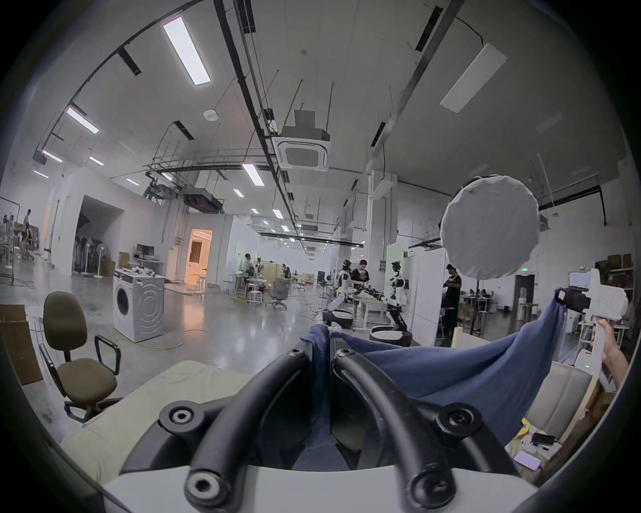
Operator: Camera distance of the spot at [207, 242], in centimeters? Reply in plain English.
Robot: The depth of the spot at [207, 242] is 679.4 cm.
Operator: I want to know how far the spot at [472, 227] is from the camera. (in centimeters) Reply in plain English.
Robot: The spot at [472, 227] sits 102.6 cm from the camera.
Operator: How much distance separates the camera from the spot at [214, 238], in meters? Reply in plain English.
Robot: Relative to the camera, the spot at [214, 238] sits at a depth of 6.685 m.
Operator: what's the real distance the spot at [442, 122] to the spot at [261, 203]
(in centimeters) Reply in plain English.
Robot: The estimated distance from the spot at [261, 203] to the spot at [442, 122] is 733.1 cm.
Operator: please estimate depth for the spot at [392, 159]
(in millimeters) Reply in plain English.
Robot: The z-distance from the camera to the spot at [392, 159] is 5554 mm.
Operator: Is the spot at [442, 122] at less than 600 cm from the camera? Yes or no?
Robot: yes
